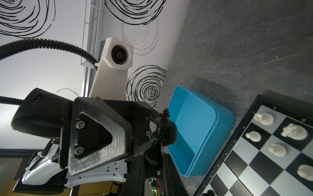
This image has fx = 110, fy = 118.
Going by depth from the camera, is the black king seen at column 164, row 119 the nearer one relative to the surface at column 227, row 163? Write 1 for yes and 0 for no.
1
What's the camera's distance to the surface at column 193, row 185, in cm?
30.8 cm.
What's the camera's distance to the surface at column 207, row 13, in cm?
37.7 cm.
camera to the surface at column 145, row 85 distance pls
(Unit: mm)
659 mm.
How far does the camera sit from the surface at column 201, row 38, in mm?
383 mm.
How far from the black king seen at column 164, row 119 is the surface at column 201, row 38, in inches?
15.6 in.
